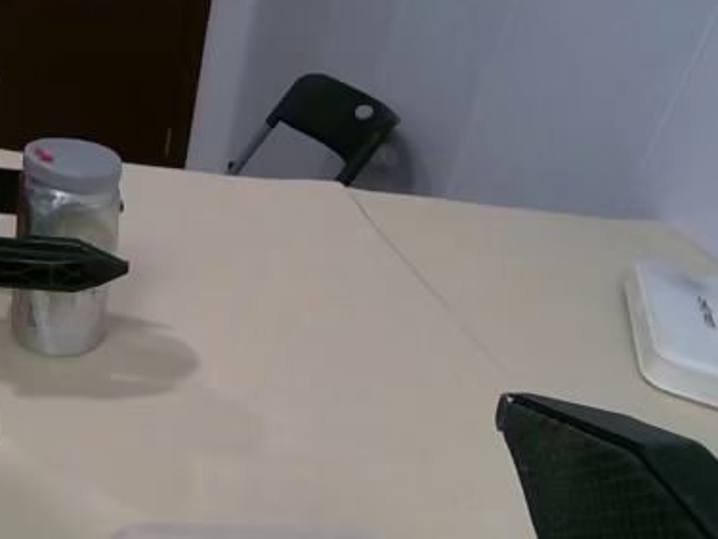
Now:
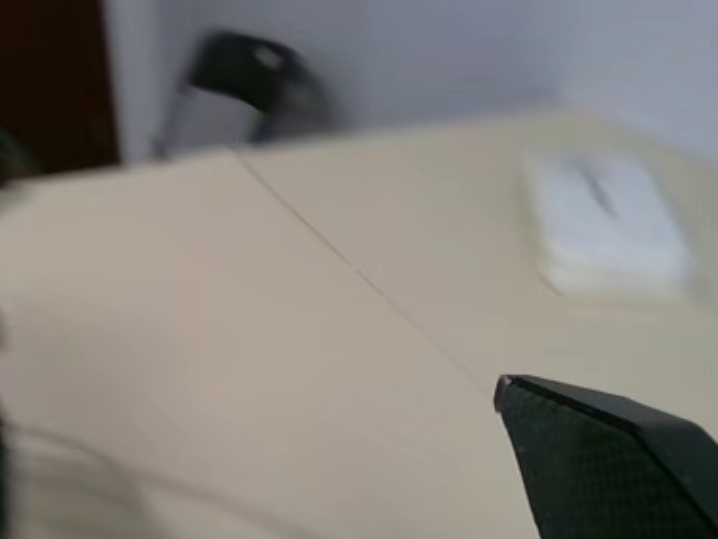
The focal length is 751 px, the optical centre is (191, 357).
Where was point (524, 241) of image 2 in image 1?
[623, 336]
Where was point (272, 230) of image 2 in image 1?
[382, 265]
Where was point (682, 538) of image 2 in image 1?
on the gripper
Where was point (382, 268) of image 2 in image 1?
[488, 326]
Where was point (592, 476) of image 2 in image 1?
on the gripper
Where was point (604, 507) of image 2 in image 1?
on the gripper
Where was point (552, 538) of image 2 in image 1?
on the gripper
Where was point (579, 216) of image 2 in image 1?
[686, 325]
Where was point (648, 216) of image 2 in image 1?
out of view
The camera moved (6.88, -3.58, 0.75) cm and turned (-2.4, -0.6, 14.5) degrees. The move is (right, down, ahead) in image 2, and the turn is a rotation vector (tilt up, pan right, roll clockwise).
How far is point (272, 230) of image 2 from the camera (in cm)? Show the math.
Same point in image 1: (382, 265)
Lens distortion: small
Without the rotation = (382, 265) rotated by (2.4, 0.6, -14.5) degrees = (358, 186)
Parallax in x = 358 - 272 = 86 px
Pixels from centre = 358 - 191 = 167 px
Depth = (focal length * move right - pixels from centre * move ahead) / parallax = (751 * 6.88 - 167 * 0.75) / 86 = (5166.88 - 125.25) / 86 = 5041.63 / 86 = 58.6 cm
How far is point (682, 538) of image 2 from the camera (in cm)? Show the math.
Same point in image 1: it moves with the camera, so can't triangulate
Depth by eye: about 6.5 cm
